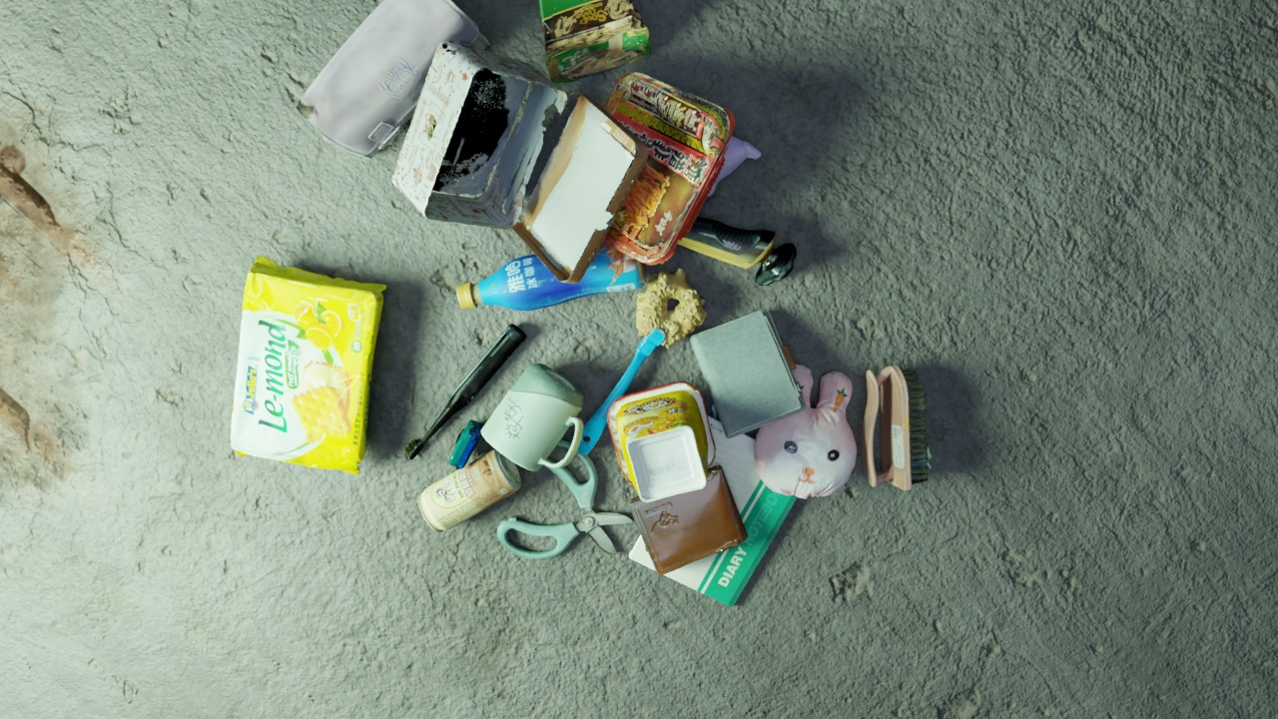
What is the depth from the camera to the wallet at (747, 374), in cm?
108.4
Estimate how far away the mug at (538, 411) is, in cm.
108.0
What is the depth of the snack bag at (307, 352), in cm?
109.0
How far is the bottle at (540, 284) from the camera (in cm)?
107.0
